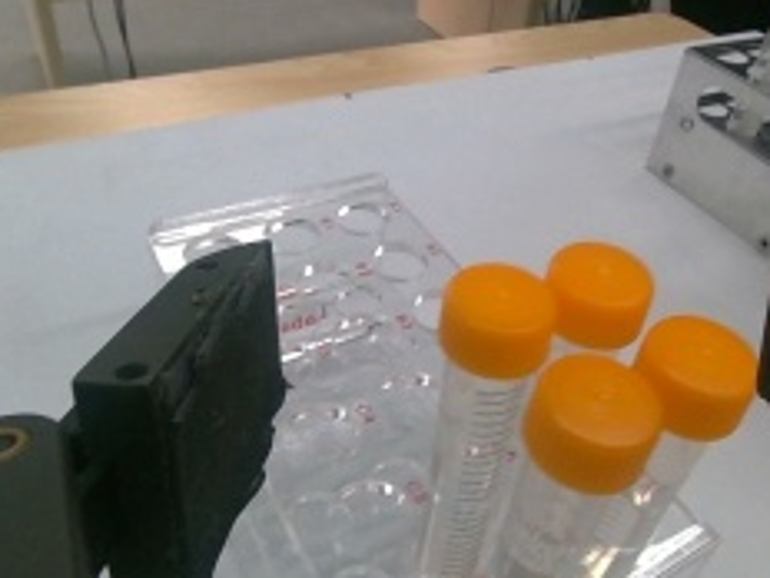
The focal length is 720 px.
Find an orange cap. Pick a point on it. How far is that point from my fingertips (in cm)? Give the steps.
Where the fingertips would meet: pixel (511, 291), depth: about 11.2 cm
Orange cap: pixel (592, 426), depth: about 10.9 cm
Ahead = object depth - fingertip depth = 10.9 - 11.2 = -0.3 cm
Right of the fingertips: about 1.2 cm
Down from the fingertips: about 2.0 cm
Total distance = sqrt(ahead^2 + right^2 + down^2) = sqrt((-0.3)^2 + 1.2^2 + 2.0^2) = 2.4 cm
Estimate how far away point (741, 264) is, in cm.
35.8
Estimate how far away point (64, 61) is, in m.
1.616
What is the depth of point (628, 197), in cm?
39.4
